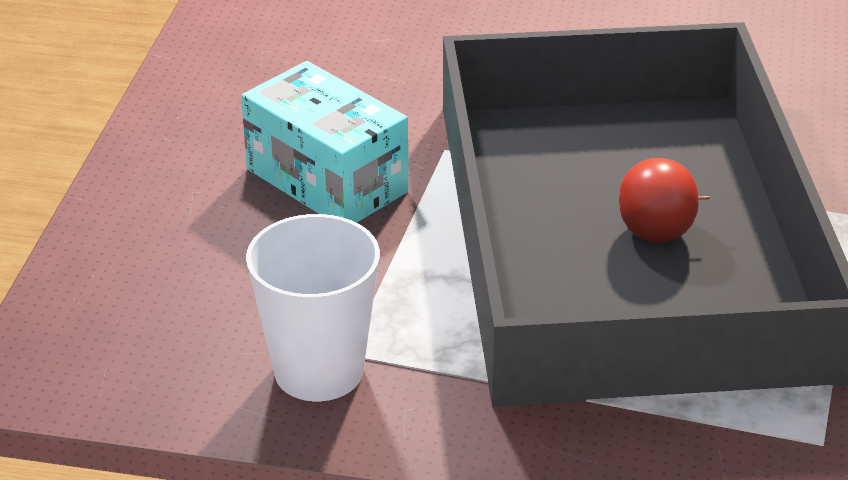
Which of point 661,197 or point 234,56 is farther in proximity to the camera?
point 234,56

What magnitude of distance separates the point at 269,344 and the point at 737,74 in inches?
20.42

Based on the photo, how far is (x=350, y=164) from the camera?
4.618ft

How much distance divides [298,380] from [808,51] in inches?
25.36

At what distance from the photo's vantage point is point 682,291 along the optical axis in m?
1.374

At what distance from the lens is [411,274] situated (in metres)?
1.393

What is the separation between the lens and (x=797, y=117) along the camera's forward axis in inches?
61.64

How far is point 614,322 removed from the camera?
123.9cm

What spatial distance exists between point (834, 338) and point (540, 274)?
0.239 meters

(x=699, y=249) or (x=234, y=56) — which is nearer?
(x=699, y=249)

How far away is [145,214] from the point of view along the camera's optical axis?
1.457 metres

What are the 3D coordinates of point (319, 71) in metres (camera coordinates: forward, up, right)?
(1.486, 0.139, -0.086)

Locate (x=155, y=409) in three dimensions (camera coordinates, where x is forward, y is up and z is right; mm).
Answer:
(1277, -120, -190)

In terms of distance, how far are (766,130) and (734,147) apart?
0.067 meters

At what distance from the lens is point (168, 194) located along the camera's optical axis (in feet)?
4.852

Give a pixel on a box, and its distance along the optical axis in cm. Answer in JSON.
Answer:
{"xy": [326, 143], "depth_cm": 140.5}

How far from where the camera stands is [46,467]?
233.2cm

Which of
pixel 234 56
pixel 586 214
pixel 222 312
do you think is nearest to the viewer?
pixel 222 312
